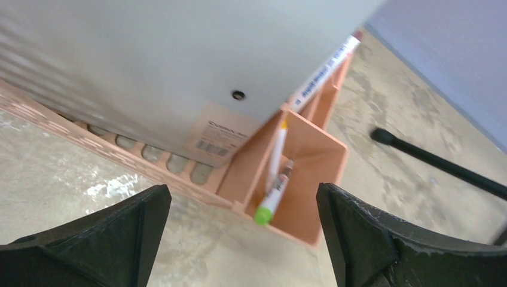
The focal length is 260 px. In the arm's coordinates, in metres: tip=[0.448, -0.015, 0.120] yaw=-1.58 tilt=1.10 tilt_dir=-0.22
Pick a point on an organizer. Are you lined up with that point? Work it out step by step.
Organizer: pixel (231, 191)
Where the gripper would land, going straight down: (206, 196)
Offset right in the picture ~ 0.010 m
Offset up in the picture ~ 0.002 m
Picture right, in the arm's axes = (cos(yaw), sin(yaw)) = (cos(-1.58), sin(-1.58)) = (-0.009, -1.000)
Picture up, in the arm's axes = (-sin(yaw), cos(yaw)) = (1.000, -0.009)
Move = offset right * picture right + offset up * picture up = 0.010 * (-0.009, -1.000) + 0.002 * (1.000, -0.009) = (0.002, -0.010) m
Target = tip + move = (0.448, -0.015) + (0.002, -0.010) = (0.450, -0.025) m
Distance to move = sqrt(0.002**2 + (-0.010)**2) = 0.010 m
Lined up (within 0.02 m)? 0.010 < 0.02, so yes
